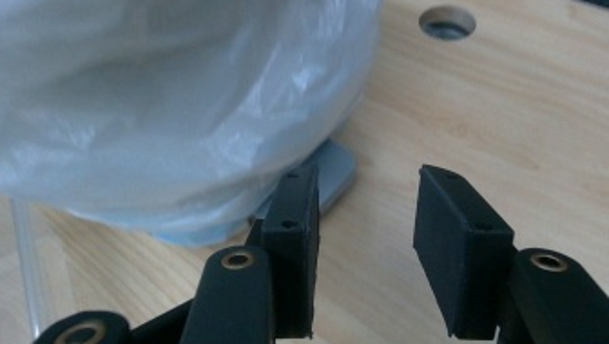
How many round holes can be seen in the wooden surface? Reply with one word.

One

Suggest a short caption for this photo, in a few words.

Open gripper beside a plastic bag

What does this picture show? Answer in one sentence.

A black two-fingered gripper is open above a light wooden surface, next to a whitish translucent plastic bag that partly covers a grey-blue object.

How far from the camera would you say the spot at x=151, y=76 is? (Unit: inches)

5.2 inches

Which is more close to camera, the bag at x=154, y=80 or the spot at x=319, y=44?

The bag at x=154, y=80

